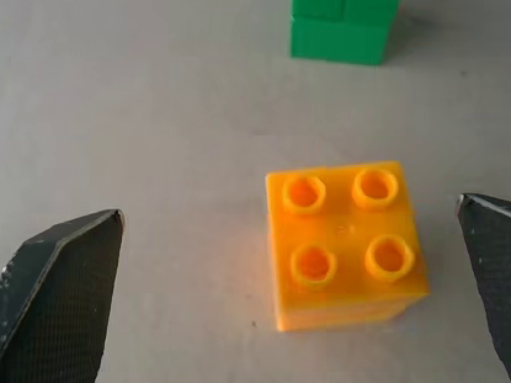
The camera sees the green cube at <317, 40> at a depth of 15.8cm.
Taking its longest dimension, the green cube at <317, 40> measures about 3.0cm.
